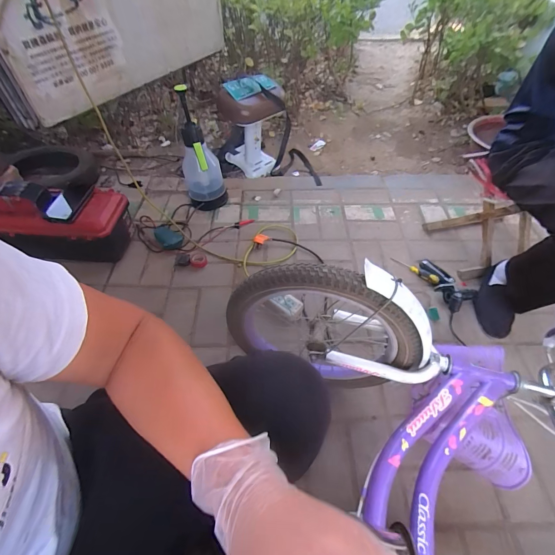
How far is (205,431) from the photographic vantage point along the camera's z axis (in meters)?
0.265

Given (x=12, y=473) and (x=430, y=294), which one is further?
(x=430, y=294)

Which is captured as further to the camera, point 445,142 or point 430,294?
point 445,142

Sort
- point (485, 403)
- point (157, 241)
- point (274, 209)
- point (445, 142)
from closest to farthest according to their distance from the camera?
point (485, 403)
point (157, 241)
point (274, 209)
point (445, 142)

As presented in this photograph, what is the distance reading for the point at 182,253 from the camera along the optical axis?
106.1cm

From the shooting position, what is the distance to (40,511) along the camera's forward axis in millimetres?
279

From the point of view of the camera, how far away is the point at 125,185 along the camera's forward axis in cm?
130.6

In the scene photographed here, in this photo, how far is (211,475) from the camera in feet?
0.733

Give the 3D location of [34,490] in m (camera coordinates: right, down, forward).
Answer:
(-0.209, 0.183, 0.272)

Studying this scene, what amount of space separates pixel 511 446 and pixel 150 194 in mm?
1353

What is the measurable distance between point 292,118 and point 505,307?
1.315m

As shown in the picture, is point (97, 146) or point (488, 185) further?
point (97, 146)

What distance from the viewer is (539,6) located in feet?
4.397

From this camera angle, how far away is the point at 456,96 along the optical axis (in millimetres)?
1651

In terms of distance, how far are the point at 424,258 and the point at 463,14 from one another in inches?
56.53

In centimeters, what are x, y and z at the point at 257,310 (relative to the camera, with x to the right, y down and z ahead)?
(-6.0, 9.7, 93.6)

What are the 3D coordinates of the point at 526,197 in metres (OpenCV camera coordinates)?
(0.577, -0.186, 0.732)

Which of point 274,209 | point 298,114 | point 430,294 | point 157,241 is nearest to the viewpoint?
point 430,294

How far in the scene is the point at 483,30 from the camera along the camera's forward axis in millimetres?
1419

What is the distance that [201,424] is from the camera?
26.8 centimetres

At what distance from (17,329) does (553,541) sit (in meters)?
0.937

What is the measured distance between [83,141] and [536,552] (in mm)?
2042

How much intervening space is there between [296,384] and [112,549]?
249mm
